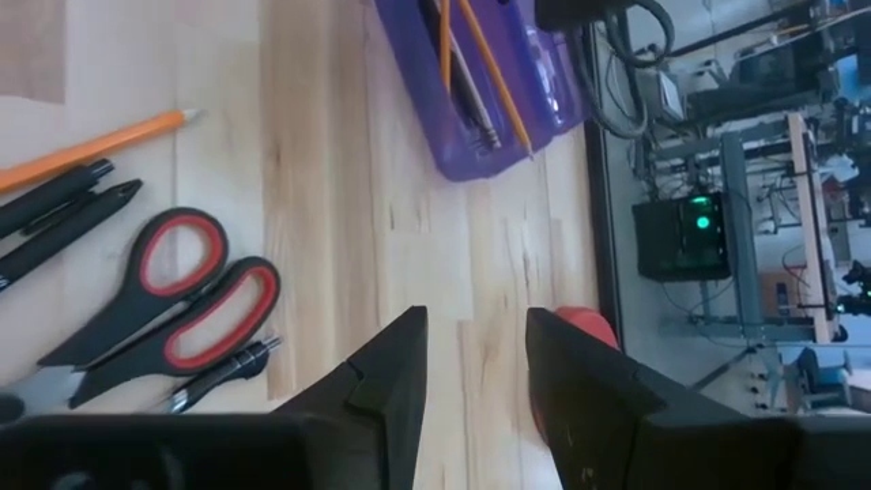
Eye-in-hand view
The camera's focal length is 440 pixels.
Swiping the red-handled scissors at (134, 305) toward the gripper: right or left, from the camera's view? right
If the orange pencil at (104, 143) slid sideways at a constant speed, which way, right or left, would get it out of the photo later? right
